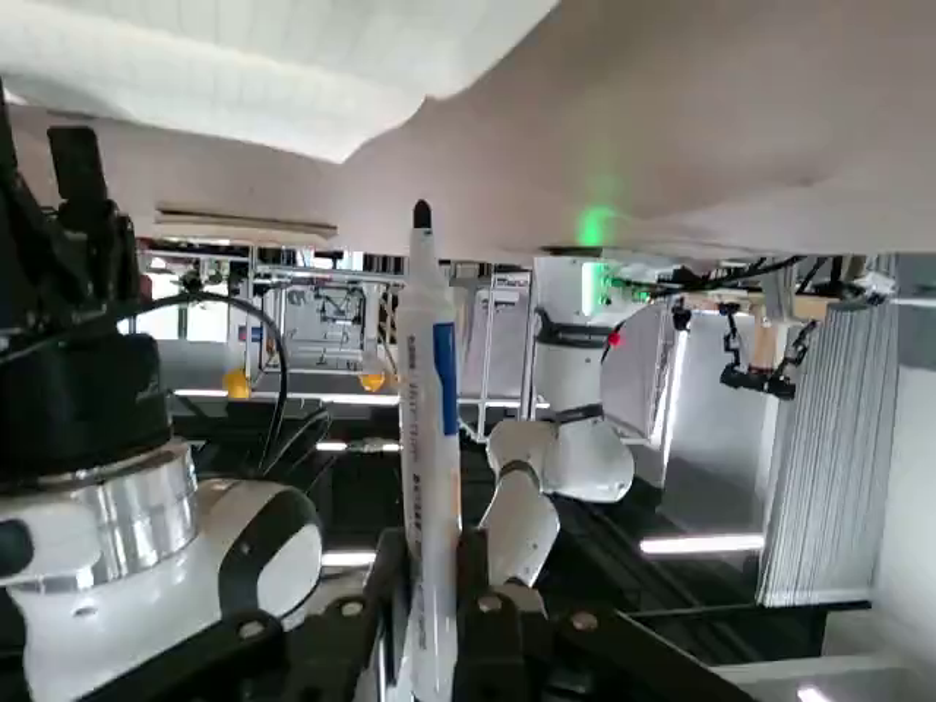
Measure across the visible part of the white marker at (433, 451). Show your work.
Real span ≈ 1.4 cm
Edges: (401, 451), (460, 451)
Span in pixels = 460 - 401 = 59 px
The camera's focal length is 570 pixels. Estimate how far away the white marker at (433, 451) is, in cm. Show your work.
Depth = focal length × real span / span in pixels = 570 × 1.4 / 59 = 13.5 cm
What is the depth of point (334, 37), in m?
0.15
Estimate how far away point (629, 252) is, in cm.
81.3
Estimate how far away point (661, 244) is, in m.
0.70
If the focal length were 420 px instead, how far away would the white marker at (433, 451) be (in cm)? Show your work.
Depth = focal length × real span / span in pixels = 420 × 1.4 / 59 = 10.0 cm
